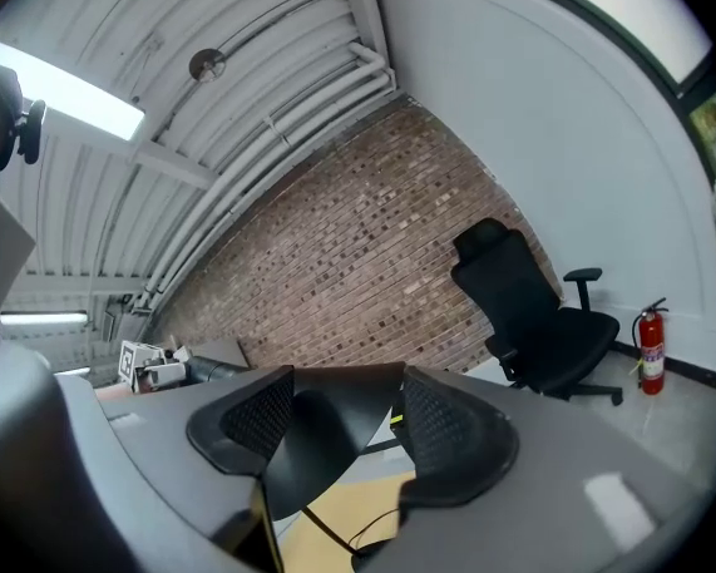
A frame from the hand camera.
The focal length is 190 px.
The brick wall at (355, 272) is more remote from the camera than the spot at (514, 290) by 0.47 m.
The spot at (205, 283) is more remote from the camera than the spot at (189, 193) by 0.44 m.
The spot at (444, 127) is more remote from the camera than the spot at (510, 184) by 0.16 m.
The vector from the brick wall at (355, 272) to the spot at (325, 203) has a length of 0.62 m.
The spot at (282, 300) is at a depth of 1.54 m.
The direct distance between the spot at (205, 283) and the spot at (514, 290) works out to 2.79 m.
